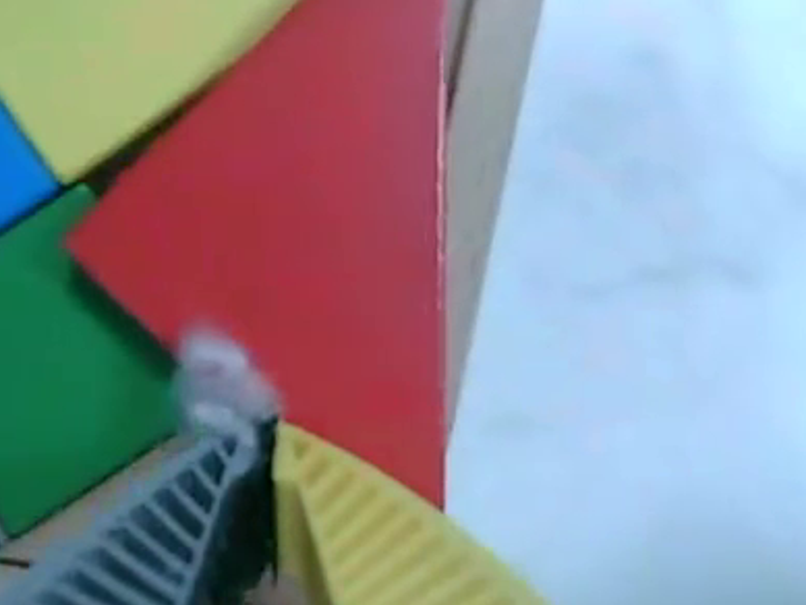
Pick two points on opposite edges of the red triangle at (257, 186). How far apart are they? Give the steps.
Actual span ≈ 4.2 cm
Edges: (111, 186), (442, 187)
Span in pixels = √((442 - 111)² + (187 - 186)²) = 331 px
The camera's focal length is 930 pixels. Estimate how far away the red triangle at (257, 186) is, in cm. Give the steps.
Depth = focal length · actual span / span in pixels = 930 · 4.2 / 331 = 11.8 cm
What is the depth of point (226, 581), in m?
0.101
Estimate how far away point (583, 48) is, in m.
0.137
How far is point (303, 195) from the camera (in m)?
0.118
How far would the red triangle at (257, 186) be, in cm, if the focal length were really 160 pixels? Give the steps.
Depth = focal length · actual span / span in pixels = 160 · 4.2 / 331 = 2.0 cm
